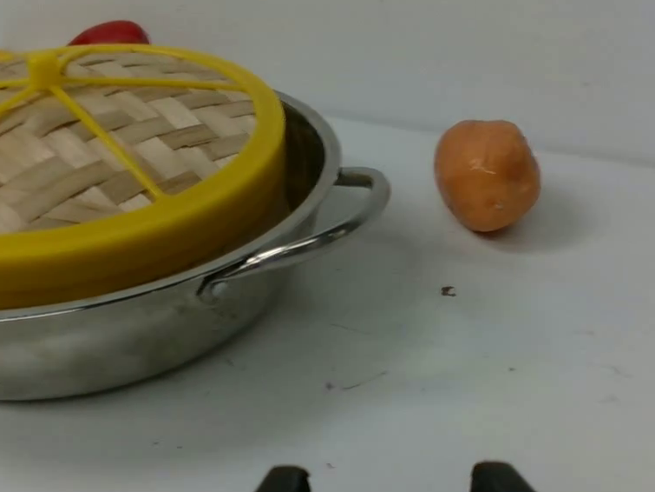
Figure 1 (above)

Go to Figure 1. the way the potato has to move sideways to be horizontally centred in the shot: left.
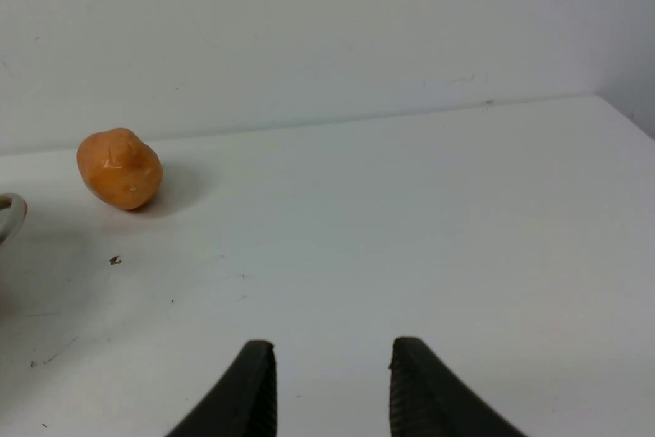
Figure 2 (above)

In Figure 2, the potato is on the left.
